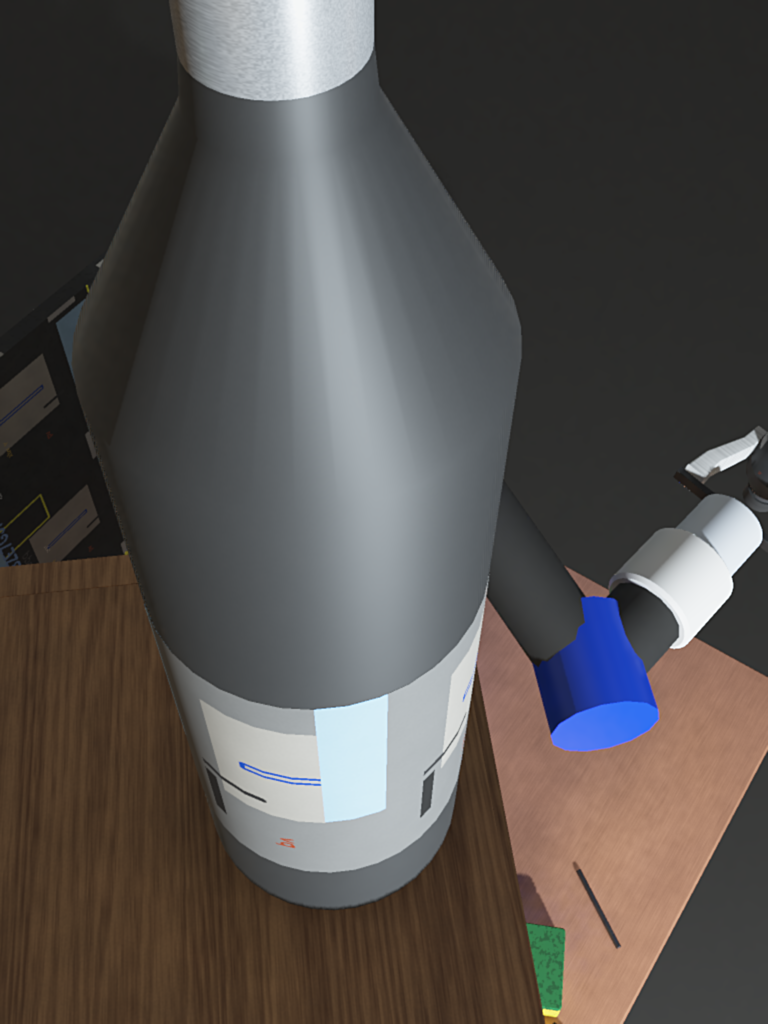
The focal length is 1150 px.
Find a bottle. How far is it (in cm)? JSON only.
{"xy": [304, 444], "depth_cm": 19.5}
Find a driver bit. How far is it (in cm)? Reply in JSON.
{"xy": [598, 909], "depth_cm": 99.3}
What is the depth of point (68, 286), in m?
1.216
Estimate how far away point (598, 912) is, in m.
0.993
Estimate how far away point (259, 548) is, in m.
0.210
